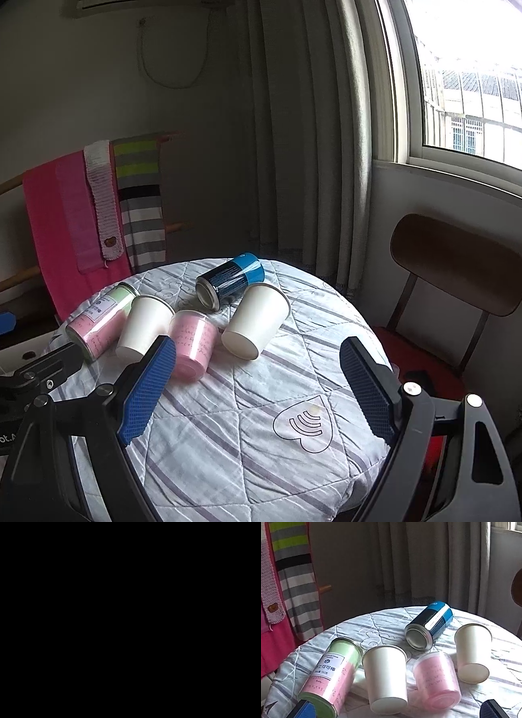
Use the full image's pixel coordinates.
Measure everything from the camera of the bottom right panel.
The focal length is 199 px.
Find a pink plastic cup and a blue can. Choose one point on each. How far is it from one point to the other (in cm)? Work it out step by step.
Pink plastic cup: at (437, 685), depth ≈ 25.0 cm
Blue can: at (428, 624), depth ≈ 36.6 cm
Offset in the image plane ≈ 8.9 cm
Depth offset = 36.6 - 25.0 = 11.6 cm
Straight-line distance = √(offset in the image plane² + depth offset²) = √(8.9² + 11.6²) = 14.6 cm
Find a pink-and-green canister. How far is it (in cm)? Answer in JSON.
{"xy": [330, 678], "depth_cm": 26.6}
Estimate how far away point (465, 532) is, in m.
0.730
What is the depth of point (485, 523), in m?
0.634
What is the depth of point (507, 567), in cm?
73.7
